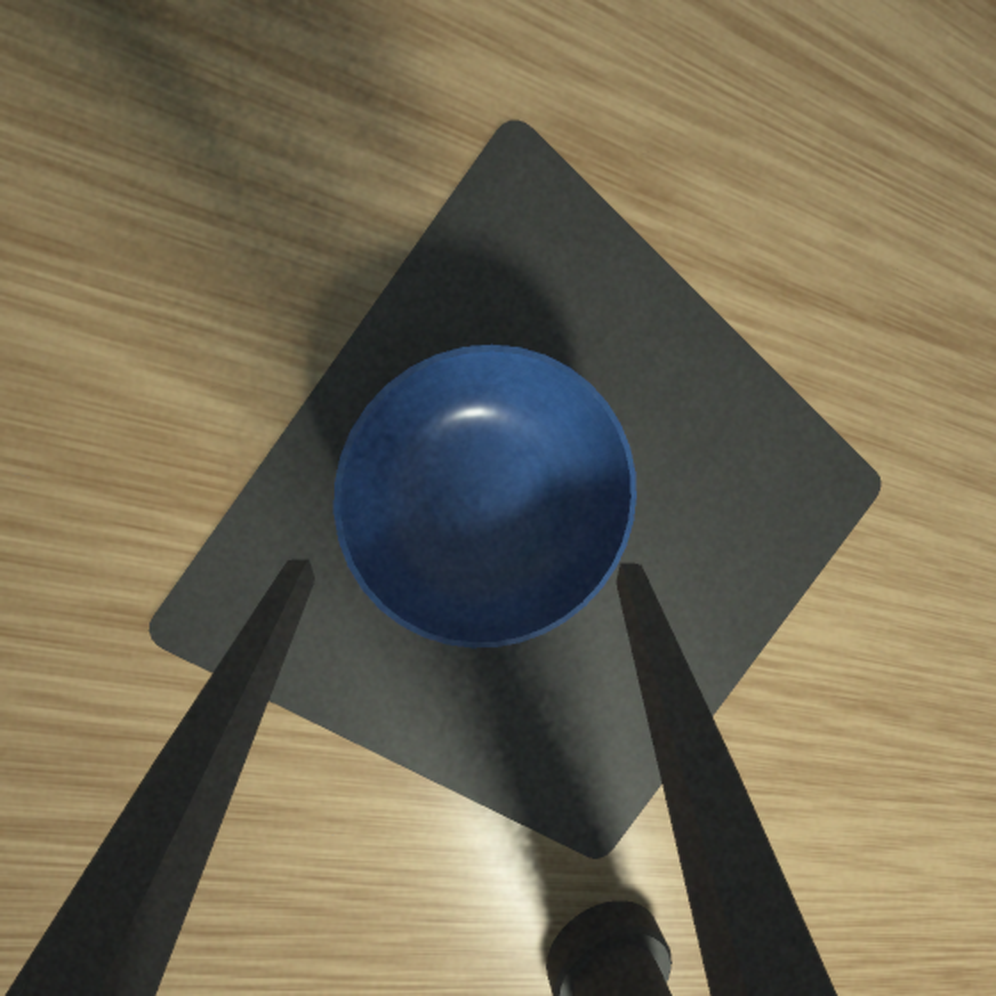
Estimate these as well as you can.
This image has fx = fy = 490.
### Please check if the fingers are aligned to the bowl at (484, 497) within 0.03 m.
no

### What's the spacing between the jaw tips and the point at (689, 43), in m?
0.308 m

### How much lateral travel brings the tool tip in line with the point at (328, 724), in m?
left 0.090 m

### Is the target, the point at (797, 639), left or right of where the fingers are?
right

